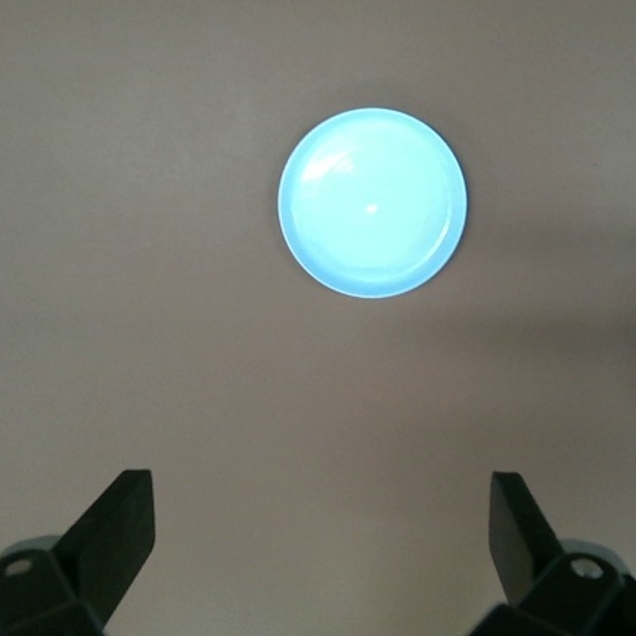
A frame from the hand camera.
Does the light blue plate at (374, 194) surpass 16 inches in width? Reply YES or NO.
NO

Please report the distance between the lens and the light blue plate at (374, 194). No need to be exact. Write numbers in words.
Twenty-three inches

